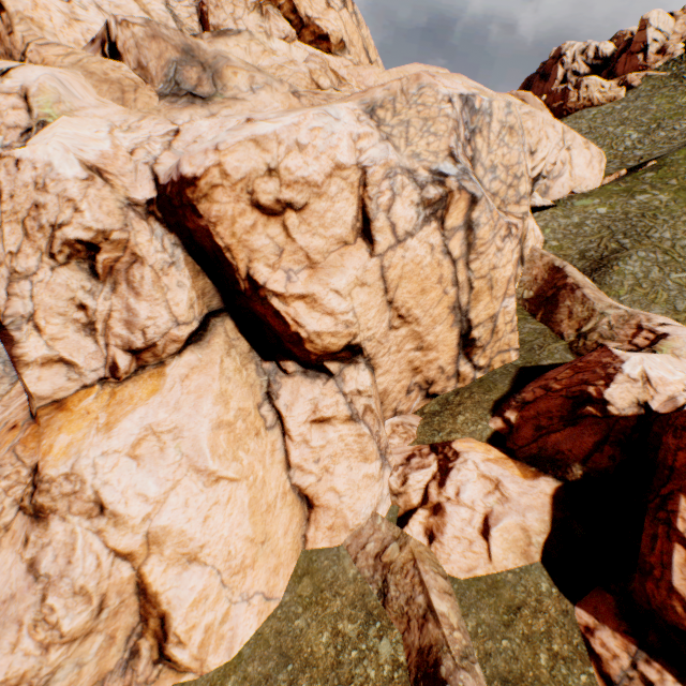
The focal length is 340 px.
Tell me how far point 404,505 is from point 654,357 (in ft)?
45.3

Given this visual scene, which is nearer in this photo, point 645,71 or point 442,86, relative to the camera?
point 442,86

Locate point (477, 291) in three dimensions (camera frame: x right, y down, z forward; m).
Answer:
(6.70, -2.59, 17.08)

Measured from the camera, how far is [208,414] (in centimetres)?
1312

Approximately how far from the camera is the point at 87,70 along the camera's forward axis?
18.0m

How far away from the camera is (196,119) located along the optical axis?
17062 millimetres

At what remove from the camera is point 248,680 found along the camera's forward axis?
10.9 metres

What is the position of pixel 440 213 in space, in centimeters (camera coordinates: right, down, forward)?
(406, -541, 1437)

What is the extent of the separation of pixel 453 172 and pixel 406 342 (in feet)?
24.9

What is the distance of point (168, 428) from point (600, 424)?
1734 cm

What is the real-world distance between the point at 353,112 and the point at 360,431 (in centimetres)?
1361

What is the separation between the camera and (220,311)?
48.3 feet

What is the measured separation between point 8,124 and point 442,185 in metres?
18.8

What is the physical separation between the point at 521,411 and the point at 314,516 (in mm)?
11384

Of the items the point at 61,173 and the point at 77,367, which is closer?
the point at 61,173

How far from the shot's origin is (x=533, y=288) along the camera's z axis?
25.5 m

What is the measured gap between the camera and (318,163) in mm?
12586

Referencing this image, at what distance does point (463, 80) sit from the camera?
59.6 ft

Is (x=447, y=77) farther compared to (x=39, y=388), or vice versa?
(x=447, y=77)

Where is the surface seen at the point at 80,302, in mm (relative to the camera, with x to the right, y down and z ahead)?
(-9754, -1496, 12766)

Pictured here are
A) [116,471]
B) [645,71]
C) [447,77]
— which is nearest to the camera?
[116,471]

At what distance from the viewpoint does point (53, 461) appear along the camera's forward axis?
11422 mm

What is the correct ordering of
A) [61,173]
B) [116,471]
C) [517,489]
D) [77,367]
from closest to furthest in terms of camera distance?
[116,471]
[61,173]
[77,367]
[517,489]
